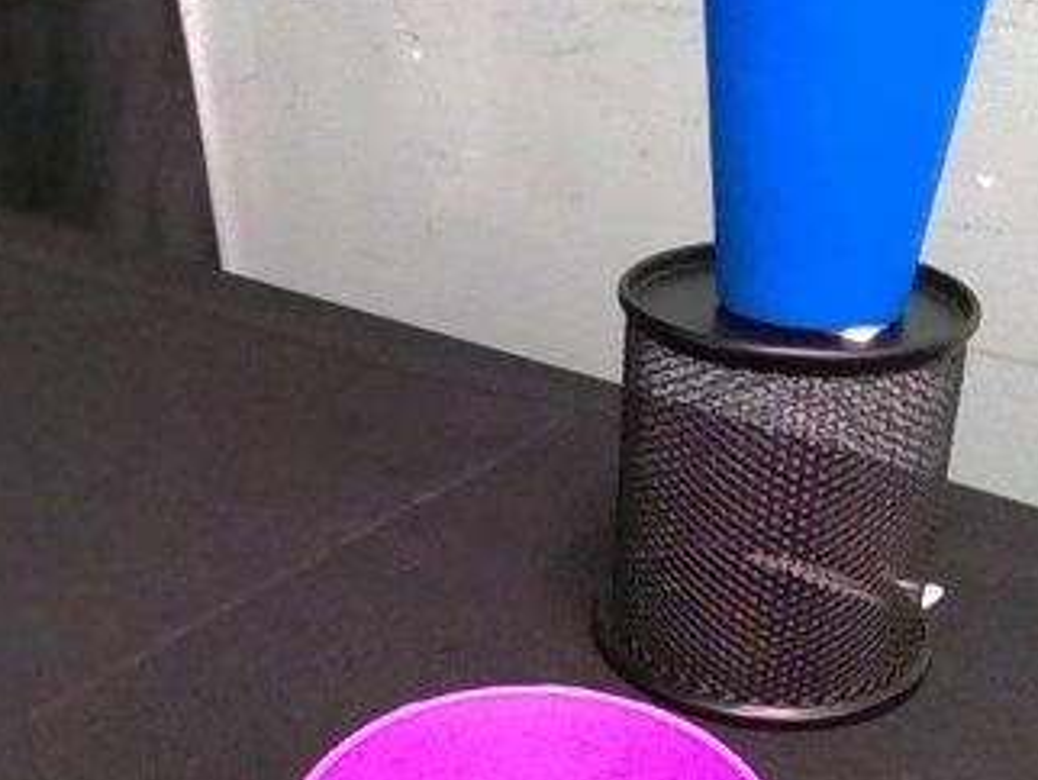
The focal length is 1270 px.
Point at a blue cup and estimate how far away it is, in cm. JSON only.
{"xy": [842, 40], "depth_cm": 25.6}
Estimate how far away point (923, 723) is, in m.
0.312
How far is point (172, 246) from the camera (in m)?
1.078
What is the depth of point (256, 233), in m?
1.099
